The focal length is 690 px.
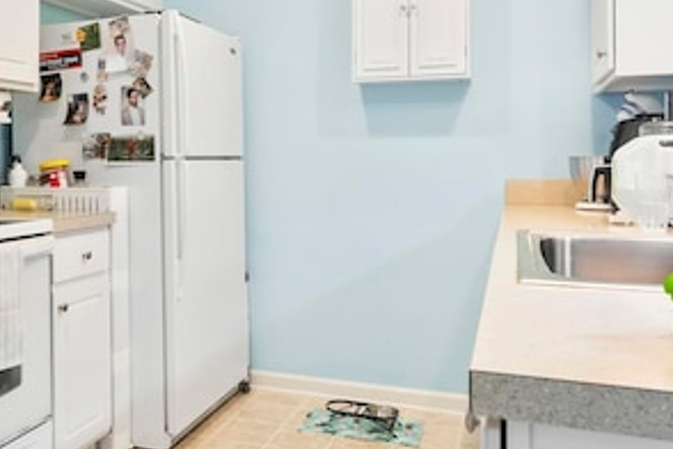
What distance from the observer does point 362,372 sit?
11.0 ft

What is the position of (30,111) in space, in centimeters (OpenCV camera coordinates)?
(-127, -47, 268)

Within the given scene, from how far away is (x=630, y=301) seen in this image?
1094 mm

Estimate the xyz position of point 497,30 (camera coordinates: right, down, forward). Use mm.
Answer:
(683, -852, 3079)

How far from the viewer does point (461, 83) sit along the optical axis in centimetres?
312

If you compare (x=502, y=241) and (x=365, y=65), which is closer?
(x=502, y=241)

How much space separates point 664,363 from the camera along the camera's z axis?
2.58 ft

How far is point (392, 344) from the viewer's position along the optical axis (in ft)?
10.9

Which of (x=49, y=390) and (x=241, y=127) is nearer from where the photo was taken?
(x=49, y=390)

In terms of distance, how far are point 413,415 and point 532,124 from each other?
4.45 feet

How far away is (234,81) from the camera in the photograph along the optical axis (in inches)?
122

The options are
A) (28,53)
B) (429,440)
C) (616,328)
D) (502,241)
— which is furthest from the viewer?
(429,440)

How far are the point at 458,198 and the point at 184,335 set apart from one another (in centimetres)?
134

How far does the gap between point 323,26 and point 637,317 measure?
8.28 ft

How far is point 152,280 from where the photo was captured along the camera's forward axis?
2.62m

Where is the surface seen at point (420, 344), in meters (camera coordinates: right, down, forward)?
(0.35, 0.52, 3.28)

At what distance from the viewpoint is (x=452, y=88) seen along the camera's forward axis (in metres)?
3.13

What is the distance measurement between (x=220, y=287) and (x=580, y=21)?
1.90 m

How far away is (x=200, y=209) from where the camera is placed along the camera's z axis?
2788 millimetres

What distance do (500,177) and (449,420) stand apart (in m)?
1.06

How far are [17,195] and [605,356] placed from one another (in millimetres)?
2283

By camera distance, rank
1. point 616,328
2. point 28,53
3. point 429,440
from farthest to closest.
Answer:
1. point 429,440
2. point 28,53
3. point 616,328

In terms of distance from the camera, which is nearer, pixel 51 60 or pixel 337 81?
pixel 51 60
